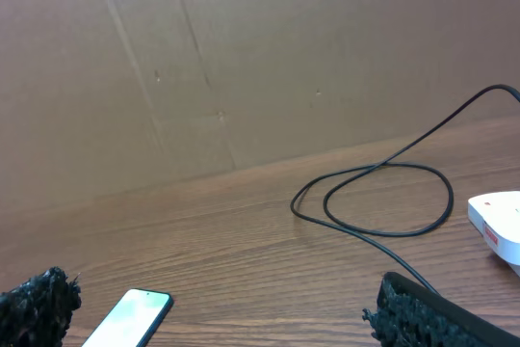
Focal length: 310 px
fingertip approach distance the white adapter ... 5.6in
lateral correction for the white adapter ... right
